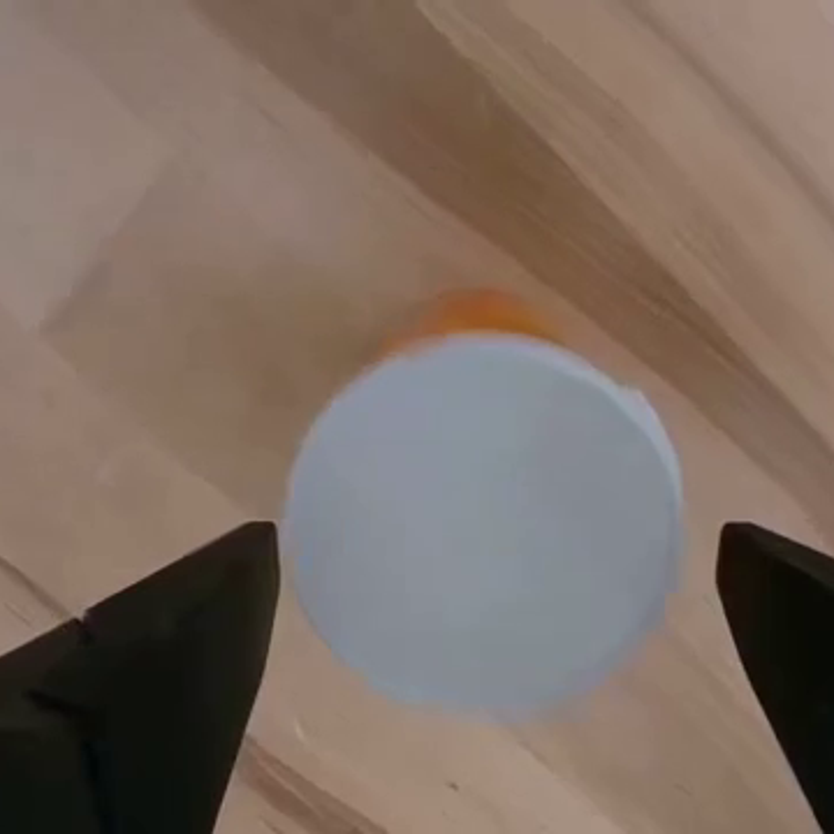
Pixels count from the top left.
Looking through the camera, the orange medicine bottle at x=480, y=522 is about 3.2 inches away.
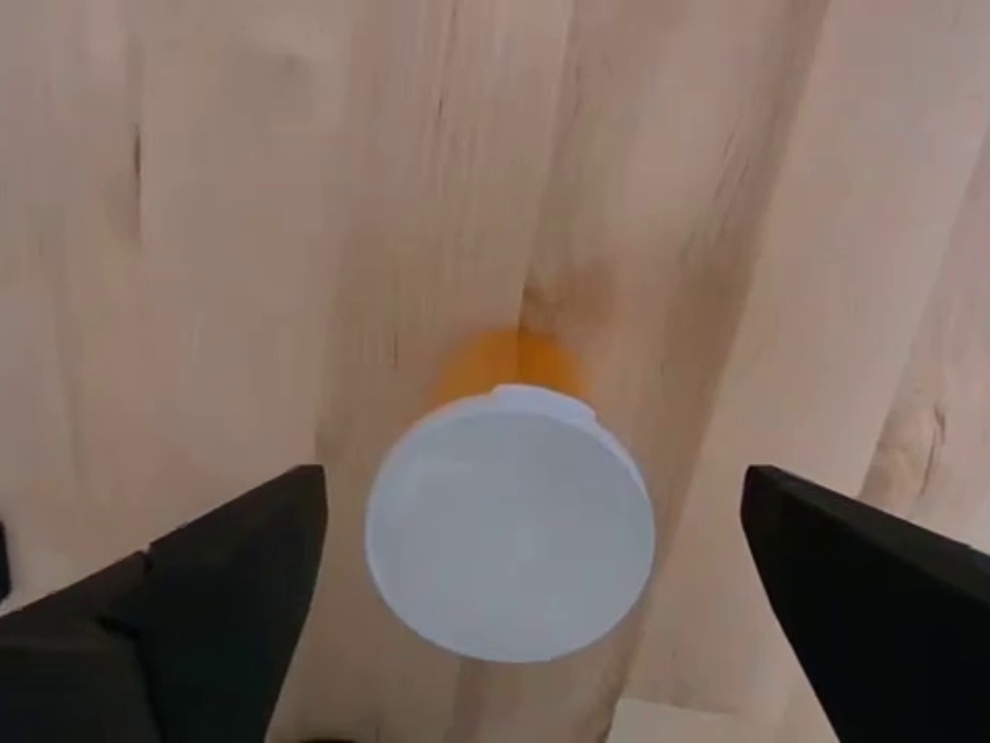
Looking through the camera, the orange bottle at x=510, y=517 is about 3.9 inches away.
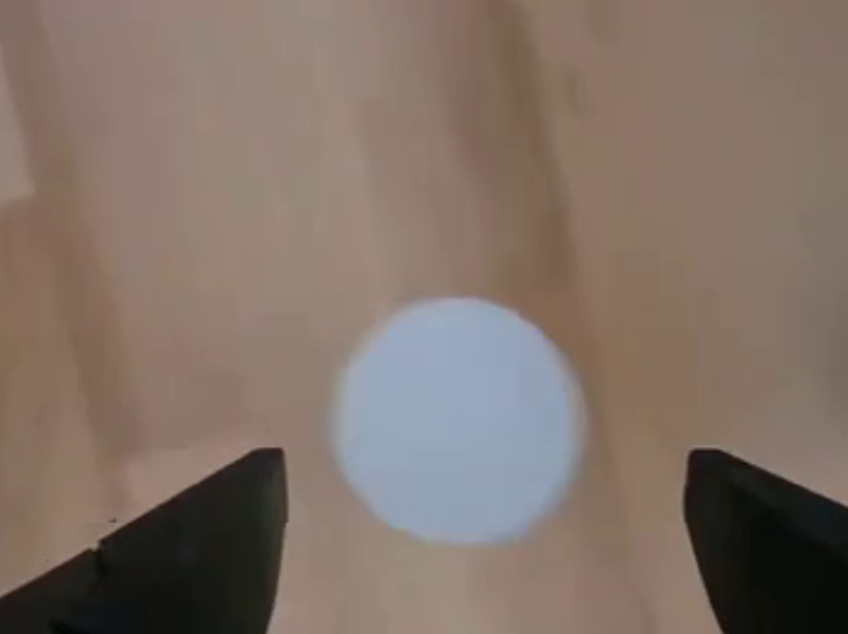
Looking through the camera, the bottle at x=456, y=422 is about 5.5 inches away.
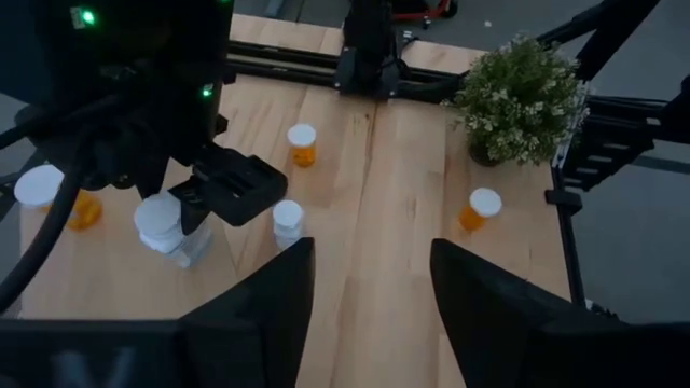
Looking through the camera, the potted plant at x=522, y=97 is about 19.0 inches away.
